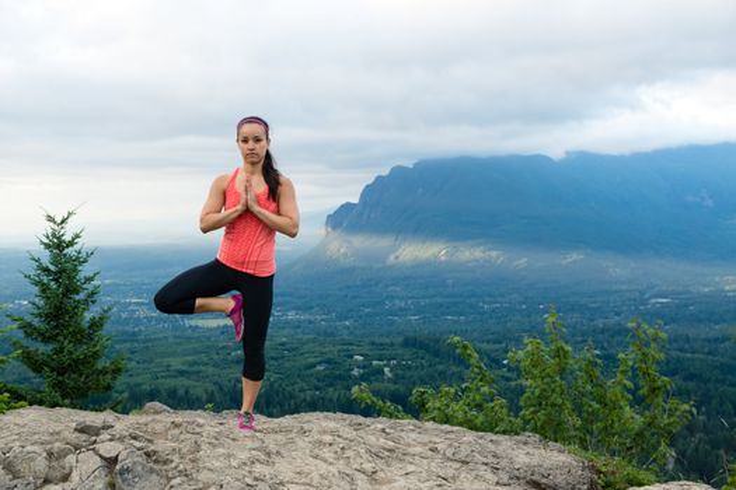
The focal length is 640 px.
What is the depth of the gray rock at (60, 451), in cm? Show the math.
Endpoints: (47, 454), (72, 447)
True size ≈ 26.0 cm
Apparent size = √((72 - 47)² + (454 - 447)²) = 26 px
Depth = focal length × true size / apparent size = 640 × 26.0 / 26 = 640.0 cm
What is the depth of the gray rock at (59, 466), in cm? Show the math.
Endpoints: (47, 482), (75, 454)
True size ≈ 38.9 cm
Apparent size = √((75 - 47)² + (482 - 454)²) = 40 px
Depth = focal length × true size / apparent size = 640 × 38.9 / 40 = 622.4 cm
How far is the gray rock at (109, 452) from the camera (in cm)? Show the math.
Endpoints: (94, 449), (124, 448)
True size ≈ 30.4 cm
Apparent size = √((124 - 94)² + (449 - 448)²) = 30 px
Depth = focal length × true size / apparent size = 640 × 30.4 / 30 = 648.5 cm
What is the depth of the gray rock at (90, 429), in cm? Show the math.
Endpoints: (75, 424), (101, 430)
True size ≈ 29.4 cm
Apparent size = √((101 - 75)² + (430 - 424)²) = 27 px
Depth = focal length × true size / apparent size = 640 × 29.4 / 27 = 696.9 cm
